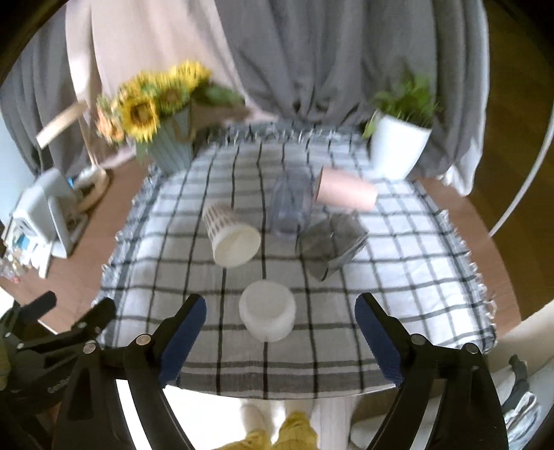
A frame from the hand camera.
Input: Trimming the picture from its right side, which would disappear sooner: the white cup at (267, 316) or the potted plant?
[A] the potted plant
[B] the white cup
Output: [A] the potted plant
Input: Would rotating the camera to the right push the potted plant further from the centre of view?
[A] yes
[B] no
Output: [B] no
Input: A caption banner slides in from one edge of the photo. From which edge, bottom or top, must it come to cover the patterned paper cup at (231, 235) before the potted plant?
[A] bottom
[B] top
Output: [A] bottom
Input: If this photo were converted to a disparity image with closer points shown lighter, which would be darker, the pink cup at (346, 194) or the white cup at (267, 316)?
[A] the white cup
[B] the pink cup
Output: [B] the pink cup
Input: Which side of the smoky cup at (332, 244) needs a block so the patterned paper cup at (231, 235) can't slide sideways into it, right or left, from the camera's view?
[A] right
[B] left
Output: [B] left
Input: Suppose the patterned paper cup at (231, 235) stays put and the smoky cup at (332, 244) is blown toward it. Would the smoky cup at (332, 244) drift to the right in the photo?
[A] yes
[B] no
Output: [B] no
